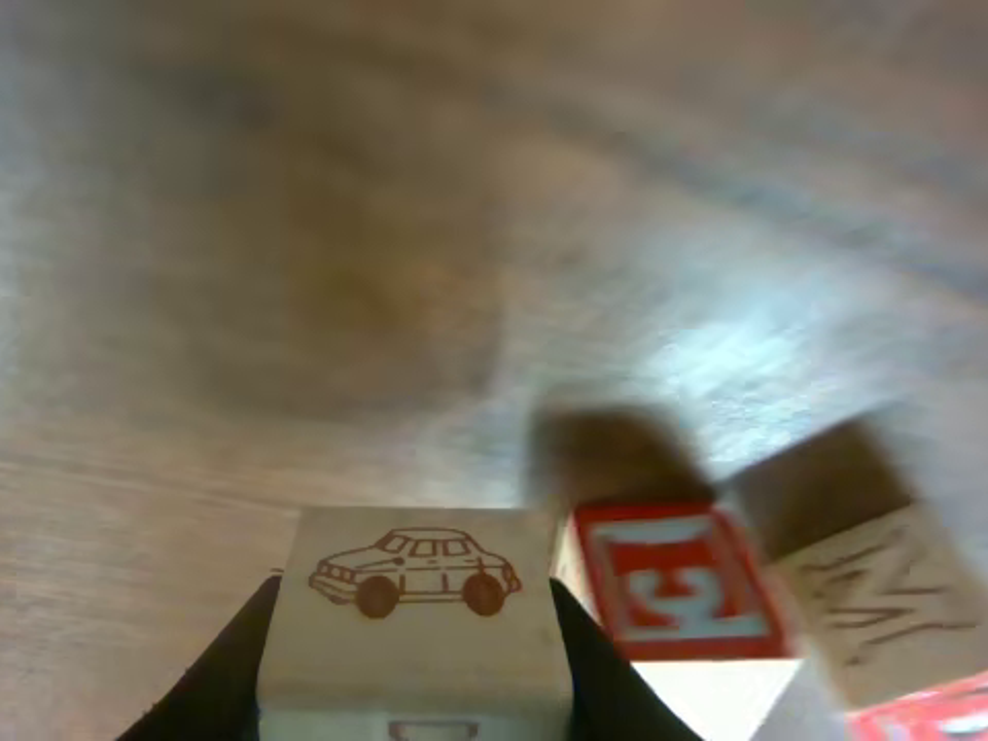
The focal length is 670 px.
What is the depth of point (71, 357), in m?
0.10
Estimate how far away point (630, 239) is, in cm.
9.0
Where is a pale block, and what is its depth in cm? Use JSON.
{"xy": [412, 647], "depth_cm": 7.1}
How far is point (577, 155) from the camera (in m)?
0.08
